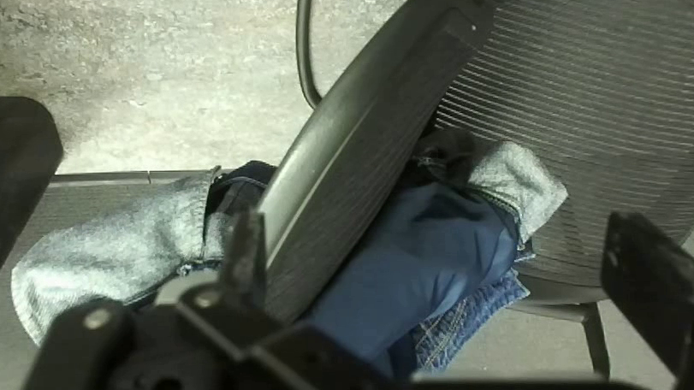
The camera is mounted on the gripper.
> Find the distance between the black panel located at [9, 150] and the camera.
approximately 127.3cm
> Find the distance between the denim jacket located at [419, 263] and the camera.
approximately 47.2cm
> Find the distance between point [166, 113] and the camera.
approximately 143.9cm
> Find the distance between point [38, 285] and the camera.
approximately 52.3cm
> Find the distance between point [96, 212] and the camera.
approximately 161.8cm
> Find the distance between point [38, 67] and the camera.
approximately 137.0cm
